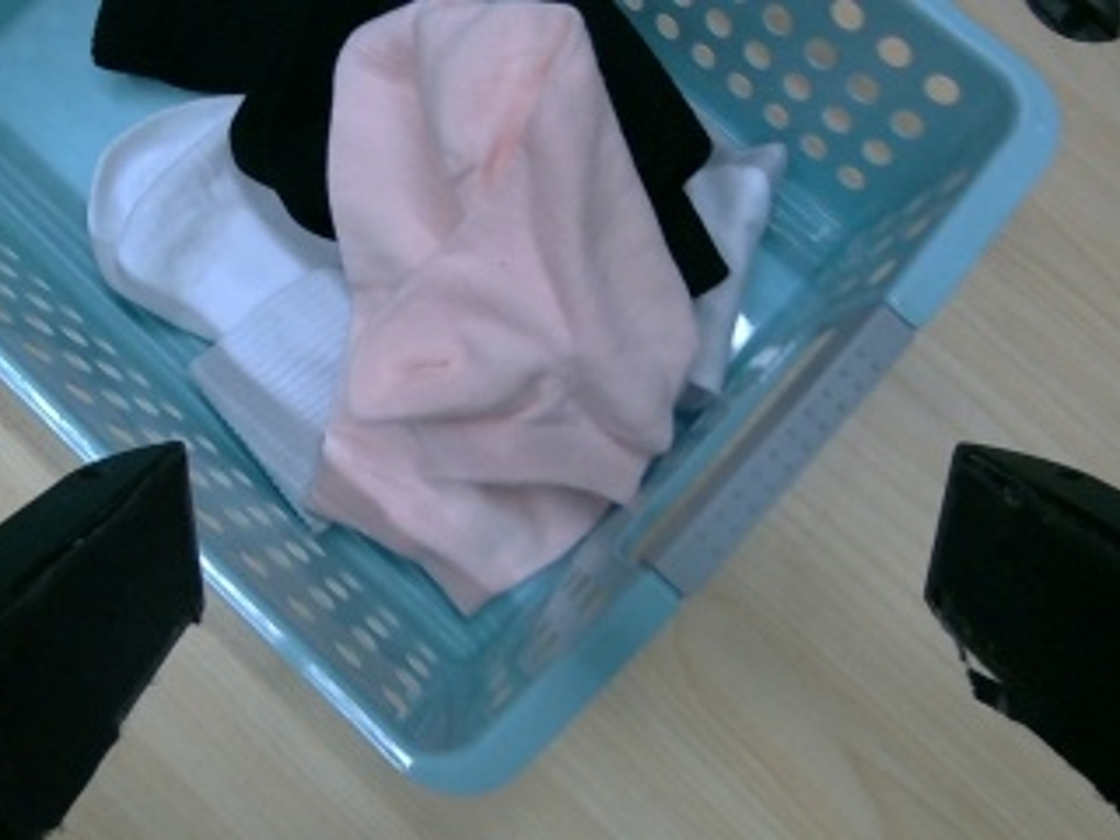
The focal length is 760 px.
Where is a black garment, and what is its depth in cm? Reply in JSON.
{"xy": [257, 47], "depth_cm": 25.5}
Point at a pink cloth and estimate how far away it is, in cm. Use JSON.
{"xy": [519, 337], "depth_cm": 20.0}
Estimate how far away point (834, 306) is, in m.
0.200
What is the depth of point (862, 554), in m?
0.242
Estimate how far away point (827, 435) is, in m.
0.165
